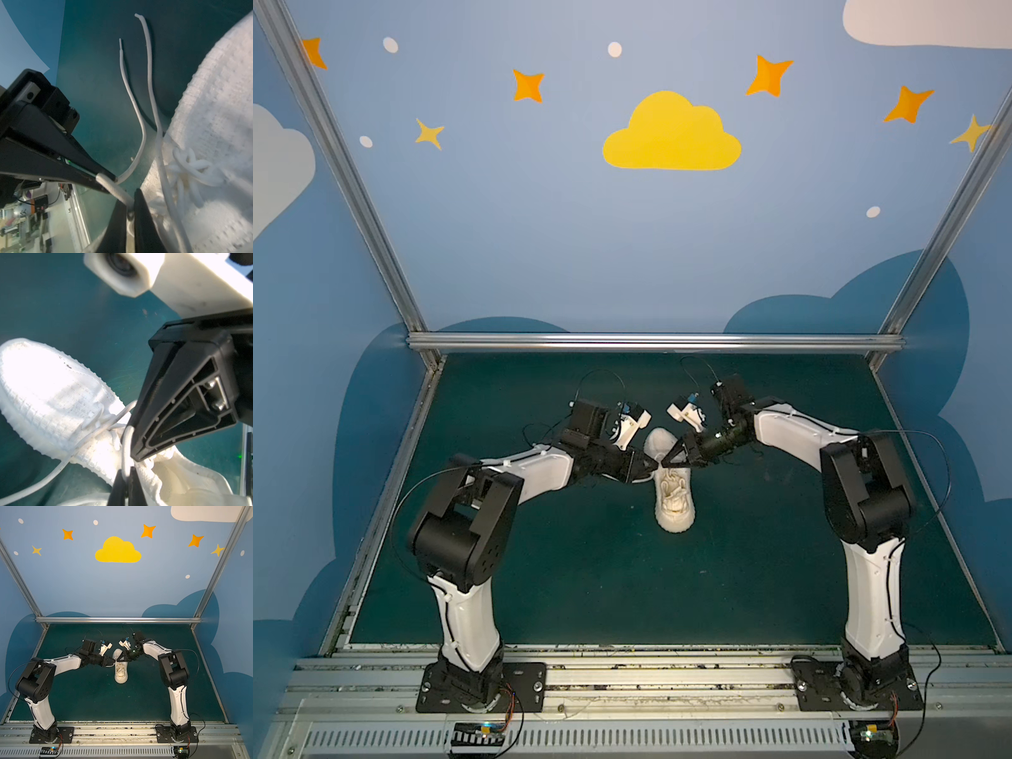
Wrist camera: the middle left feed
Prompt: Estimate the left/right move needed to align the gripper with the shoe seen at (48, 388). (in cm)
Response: left by 6.6

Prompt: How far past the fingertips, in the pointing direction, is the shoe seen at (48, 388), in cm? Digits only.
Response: 5.0

